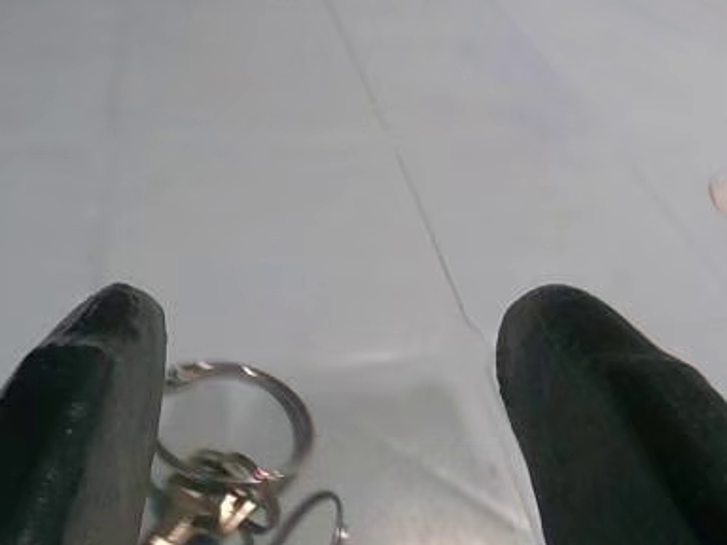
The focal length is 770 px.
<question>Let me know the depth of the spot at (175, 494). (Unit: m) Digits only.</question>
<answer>0.164</answer>
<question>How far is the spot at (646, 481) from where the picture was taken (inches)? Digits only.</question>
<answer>2.8</answer>
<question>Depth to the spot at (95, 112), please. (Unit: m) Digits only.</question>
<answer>0.277</answer>
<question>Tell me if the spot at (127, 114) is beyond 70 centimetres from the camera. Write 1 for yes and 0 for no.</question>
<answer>0</answer>
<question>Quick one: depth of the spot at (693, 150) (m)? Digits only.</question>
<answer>0.380</answer>
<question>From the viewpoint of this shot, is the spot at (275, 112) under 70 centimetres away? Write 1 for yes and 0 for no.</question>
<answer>1</answer>
